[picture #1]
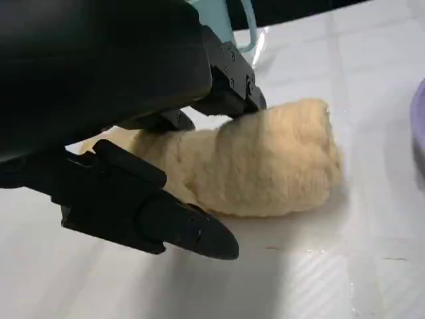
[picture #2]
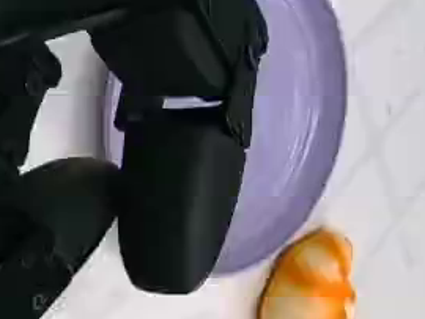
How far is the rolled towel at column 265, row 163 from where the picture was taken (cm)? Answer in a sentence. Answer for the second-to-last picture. The photo places the rolled towel at column 265, row 163 at a depth of 13.6 cm.
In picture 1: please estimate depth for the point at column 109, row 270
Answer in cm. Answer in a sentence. Relative to the camera, the point at column 109, row 270 sits at a depth of 18.8 cm.
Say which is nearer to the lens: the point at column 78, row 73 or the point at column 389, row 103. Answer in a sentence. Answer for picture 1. From the camera's viewpoint, the closer of the point at column 78, row 73 and the point at column 389, row 103 is the point at column 78, row 73.
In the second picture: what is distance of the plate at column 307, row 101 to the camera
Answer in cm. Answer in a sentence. The z-distance from the camera to the plate at column 307, row 101 is 44.2 cm.
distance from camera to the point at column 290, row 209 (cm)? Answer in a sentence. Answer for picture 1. From the lens, the point at column 290, row 209 is about 14.7 cm away.
